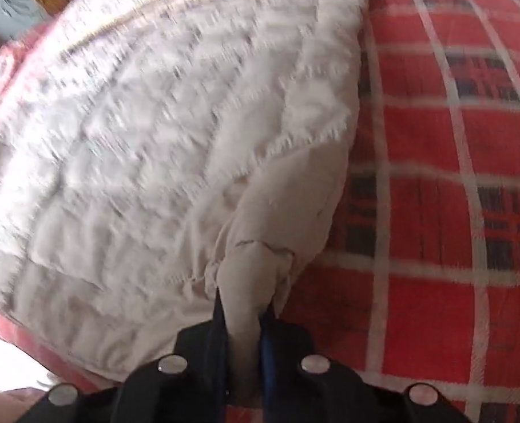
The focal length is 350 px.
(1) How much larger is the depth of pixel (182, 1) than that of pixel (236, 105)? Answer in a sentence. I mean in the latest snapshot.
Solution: Along the optical axis, pixel (182, 1) is offset behind pixel (236, 105) by 114 mm.
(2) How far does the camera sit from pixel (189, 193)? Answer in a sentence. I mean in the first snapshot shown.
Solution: Pixel (189, 193) sits 188 mm from the camera.
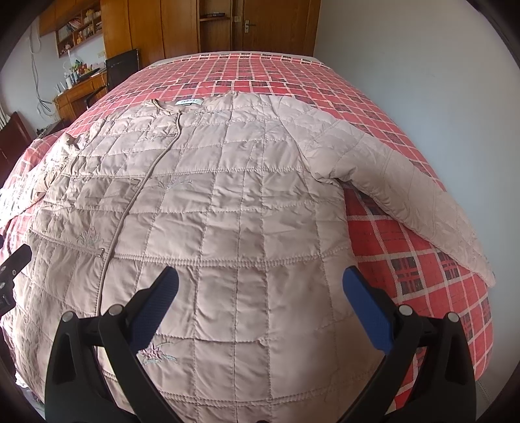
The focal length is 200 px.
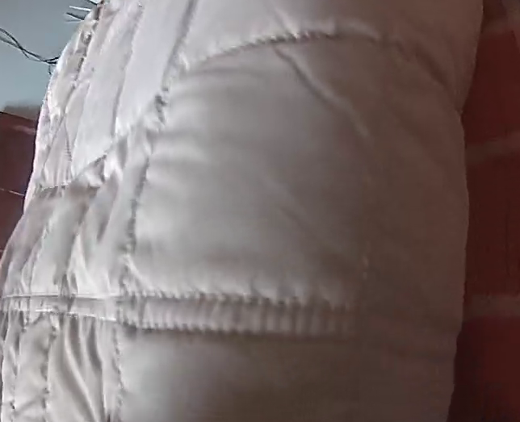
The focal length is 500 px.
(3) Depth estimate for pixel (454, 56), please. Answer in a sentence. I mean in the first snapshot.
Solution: The distance from the camera to pixel (454, 56) is 185 mm.
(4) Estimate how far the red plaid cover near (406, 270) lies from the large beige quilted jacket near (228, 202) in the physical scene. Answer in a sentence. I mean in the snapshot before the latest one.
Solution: The distance from the large beige quilted jacket near (228, 202) to the red plaid cover near (406, 270) is 208 mm.
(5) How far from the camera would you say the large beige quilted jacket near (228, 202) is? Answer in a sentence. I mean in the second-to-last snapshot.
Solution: The large beige quilted jacket near (228, 202) is at a depth of 194 mm.
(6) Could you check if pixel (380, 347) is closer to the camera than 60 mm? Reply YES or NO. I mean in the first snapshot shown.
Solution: NO.
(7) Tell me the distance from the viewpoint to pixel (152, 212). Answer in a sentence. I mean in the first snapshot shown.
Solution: Pixel (152, 212) is at a depth of 194 mm.
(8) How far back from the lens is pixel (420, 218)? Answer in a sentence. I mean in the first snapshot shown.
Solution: Pixel (420, 218) is at a depth of 151 mm.
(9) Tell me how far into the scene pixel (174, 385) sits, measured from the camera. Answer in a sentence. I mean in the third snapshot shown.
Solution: Pixel (174, 385) sits 86 mm from the camera.
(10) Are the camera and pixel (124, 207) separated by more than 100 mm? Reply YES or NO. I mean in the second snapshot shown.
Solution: YES.
